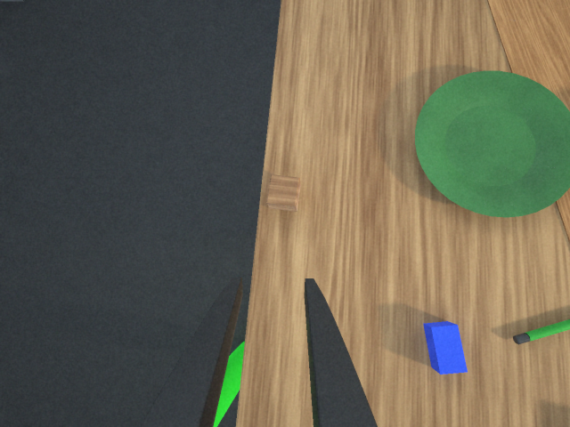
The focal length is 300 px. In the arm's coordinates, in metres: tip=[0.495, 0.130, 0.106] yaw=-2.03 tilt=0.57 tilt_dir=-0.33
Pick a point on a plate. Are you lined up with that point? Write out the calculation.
Plate: pixel (495, 143)
Going straight down, the gripper lands at: (292, 278)
Error right in the picture: about 0.237 m
Error up in the picture: about 0.161 m
Picture right, in the arm's axes = (cos(yaw), sin(yaw)) = (cos(-2.03), sin(-2.03)) = (-0.443, -0.896)
Picture up, in the arm's axes = (-sin(yaw), cos(yaw)) = (0.896, -0.443)
Move = error right * picture right + error up * picture up = 0.237 * (-0.443, -0.896) + 0.161 * (0.896, -0.443) = (0.039, -0.284) m
New position = tip + move = (0.495, 0.130) + (0.039, -0.284) = (0.534, -0.154) m
Length of the move = sqrt(0.039^2 + (-0.284)^2) = 0.287 m
Lined up (within 0.02 m)? 0.287 >= 0.02, so no
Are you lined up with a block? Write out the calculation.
Block: pixel (444, 348)
Going straight down, the gripper lands at: (292, 278)
Error right in the picture: about 0.156 m
Error up in the picture: about -0.065 m
Picture right, in the arm's axes = (cos(yaw), sin(yaw)) = (cos(-2.03), sin(-2.03)) = (-0.443, -0.896)
Picture up, in the arm's axes = (-sin(yaw), cos(yaw)) = (0.896, -0.443)
Move = error right * picture right + error up * picture up = 0.156 * (-0.443, -0.896) + (-0.065) * (0.896, -0.443) = (-0.127, -0.111) m
New position = tip + move = (0.495, 0.130) + (-0.127, -0.111) = (0.368, 0.019) m
Length of the move = sqrt((-0.127)^2 + (-0.111)^2) = 0.169 m
Lined up (within 0.02 m)? 0.169 >= 0.02, so no
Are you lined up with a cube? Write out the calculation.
Cube: pixel (283, 192)
Going straight down, the gripper lands at: (292, 278)
Error right in the picture: about -0.009 m
Error up in the picture: about 0.095 m
Picture right, in the arm's axes = (cos(yaw), sin(yaw)) = (cos(-2.03), sin(-2.03)) = (-0.443, -0.896)
Picture up, in the arm's axes = (-sin(yaw), cos(yaw)) = (0.896, -0.443)
Move = error right * picture right + error up * picture up = -0.009 * (-0.443, -0.896) + 0.095 * (0.896, -0.443) = (0.089, -0.034) m
New position = tip + move = (0.495, 0.130) + (0.089, -0.034) = (0.584, 0.096) m
Length of the move = sqrt(0.089^2 + (-0.034)^2) = 0.095 m
Lined up (within 0.02 m)? 0.095 >= 0.02, so no
